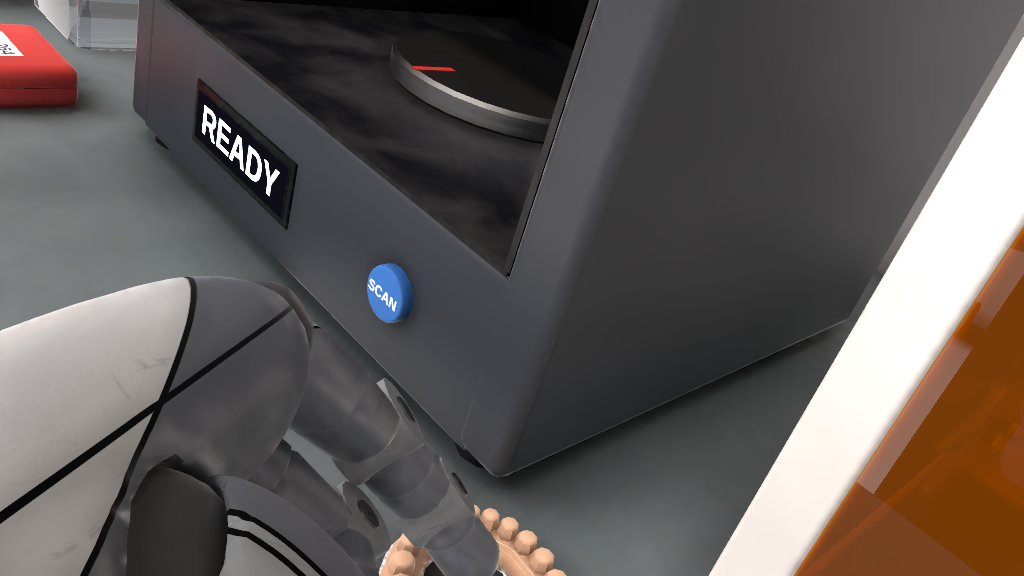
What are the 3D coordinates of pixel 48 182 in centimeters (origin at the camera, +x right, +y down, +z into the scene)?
(-23.8, -5.4, 43.3)

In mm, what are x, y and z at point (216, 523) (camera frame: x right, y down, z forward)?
(-30, 24, 85)

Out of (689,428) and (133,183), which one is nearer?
(689,428)

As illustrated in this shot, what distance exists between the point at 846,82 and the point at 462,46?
0.715 feet

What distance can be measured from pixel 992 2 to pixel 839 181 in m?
0.112

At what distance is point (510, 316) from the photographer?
0.975 ft

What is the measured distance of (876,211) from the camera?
447mm

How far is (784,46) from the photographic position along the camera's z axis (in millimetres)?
284

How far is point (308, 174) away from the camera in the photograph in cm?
37.6

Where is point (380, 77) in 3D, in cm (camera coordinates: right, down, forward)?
(-6.8, -10.8, 43.5)

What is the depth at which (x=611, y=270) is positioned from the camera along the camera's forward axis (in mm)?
288

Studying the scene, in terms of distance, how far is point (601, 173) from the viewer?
25.8cm

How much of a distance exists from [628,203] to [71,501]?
220 millimetres

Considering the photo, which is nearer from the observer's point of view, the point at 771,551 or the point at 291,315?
the point at 291,315

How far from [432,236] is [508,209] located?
0.123ft

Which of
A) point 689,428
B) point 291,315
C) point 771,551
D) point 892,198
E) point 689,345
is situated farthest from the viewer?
point 892,198

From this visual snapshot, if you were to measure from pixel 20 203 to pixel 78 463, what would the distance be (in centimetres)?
39.7

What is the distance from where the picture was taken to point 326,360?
0.147 m

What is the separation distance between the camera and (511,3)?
2.038 feet

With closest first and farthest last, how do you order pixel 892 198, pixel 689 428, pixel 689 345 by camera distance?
pixel 689 345
pixel 689 428
pixel 892 198

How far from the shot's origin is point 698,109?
0.882ft

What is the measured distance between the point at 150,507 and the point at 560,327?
0.214 meters

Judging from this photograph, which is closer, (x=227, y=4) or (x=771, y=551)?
(x=771, y=551)
